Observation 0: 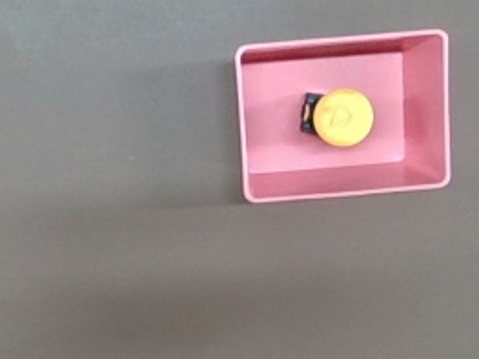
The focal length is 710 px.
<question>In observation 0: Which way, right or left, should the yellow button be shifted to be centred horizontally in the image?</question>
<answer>Left</answer>
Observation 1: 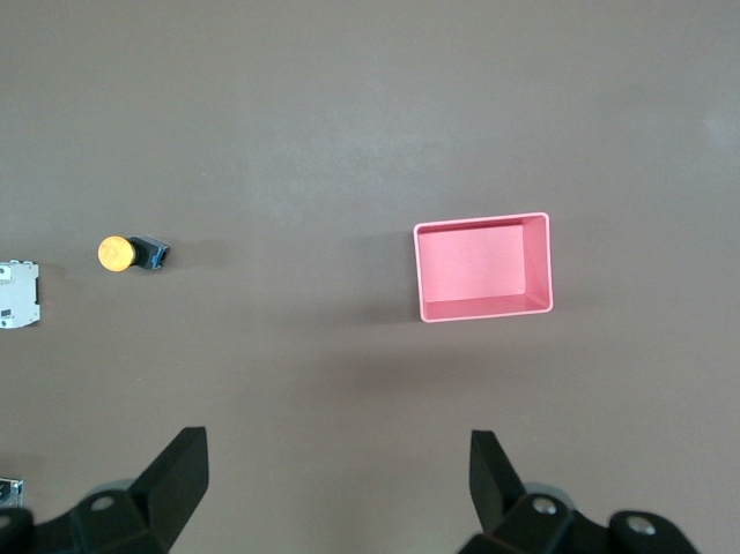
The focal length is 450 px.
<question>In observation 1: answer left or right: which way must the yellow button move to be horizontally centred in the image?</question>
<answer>Right</answer>
